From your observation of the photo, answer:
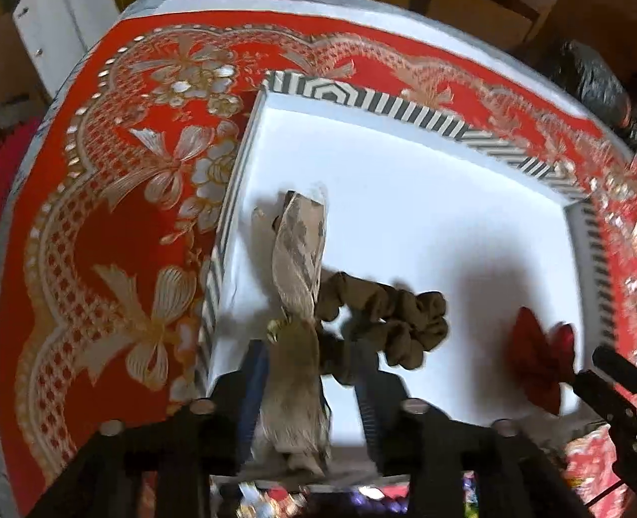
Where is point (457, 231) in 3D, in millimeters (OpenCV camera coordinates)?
(99, -20, 204)

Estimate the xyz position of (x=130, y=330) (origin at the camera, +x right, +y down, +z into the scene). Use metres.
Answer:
(-0.102, 0.038, 0.142)

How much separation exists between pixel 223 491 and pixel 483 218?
0.826ft

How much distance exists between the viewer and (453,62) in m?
0.298

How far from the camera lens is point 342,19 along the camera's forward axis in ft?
0.913

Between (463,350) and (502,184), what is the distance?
0.154 metres

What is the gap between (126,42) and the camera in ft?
0.687

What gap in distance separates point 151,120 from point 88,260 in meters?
0.110

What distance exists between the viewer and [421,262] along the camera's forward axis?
0.190 m

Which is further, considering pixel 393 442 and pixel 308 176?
pixel 308 176

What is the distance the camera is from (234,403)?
7.6cm

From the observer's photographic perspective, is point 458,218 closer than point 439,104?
Yes

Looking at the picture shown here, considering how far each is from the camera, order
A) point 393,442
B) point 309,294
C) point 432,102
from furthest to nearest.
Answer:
point 432,102, point 309,294, point 393,442

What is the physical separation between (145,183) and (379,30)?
309mm

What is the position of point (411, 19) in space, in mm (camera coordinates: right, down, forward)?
(130, -332, 317)

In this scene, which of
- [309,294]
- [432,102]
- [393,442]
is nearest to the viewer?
[393,442]

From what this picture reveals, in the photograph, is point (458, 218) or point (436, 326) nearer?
point (436, 326)

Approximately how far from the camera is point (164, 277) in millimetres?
156

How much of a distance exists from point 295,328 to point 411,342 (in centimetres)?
6.4

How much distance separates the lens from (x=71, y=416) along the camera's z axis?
0.116 meters

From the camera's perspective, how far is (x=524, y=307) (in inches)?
7.15

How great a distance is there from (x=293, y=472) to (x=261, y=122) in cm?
20.3

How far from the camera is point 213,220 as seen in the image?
0.172m
